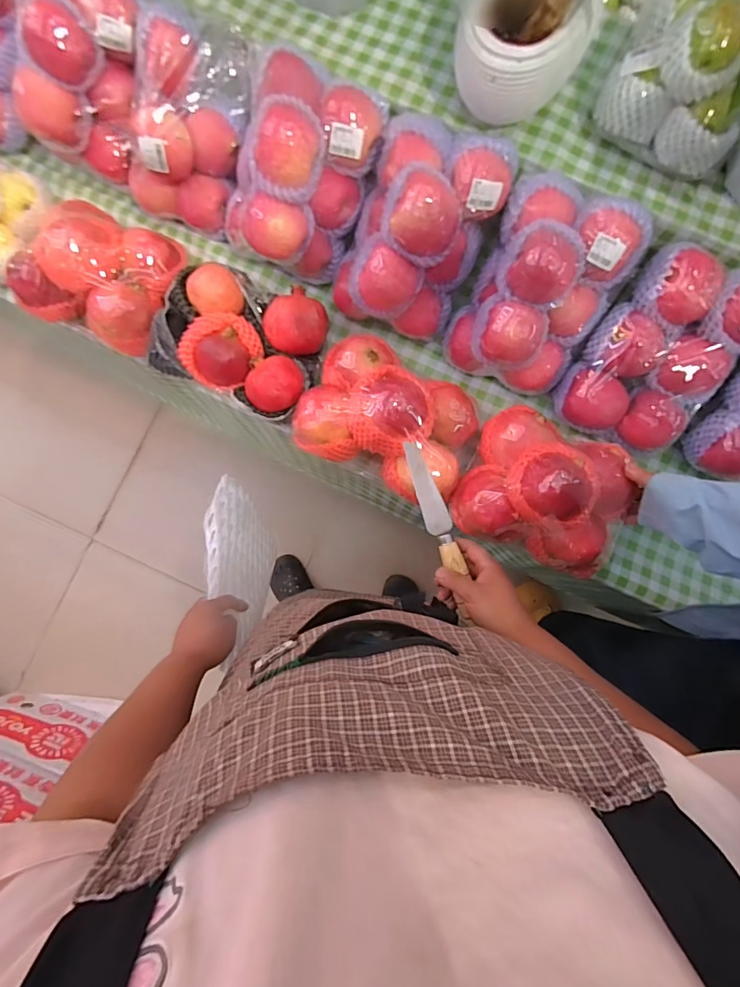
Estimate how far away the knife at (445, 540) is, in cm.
52.0
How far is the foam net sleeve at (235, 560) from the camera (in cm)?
71.0
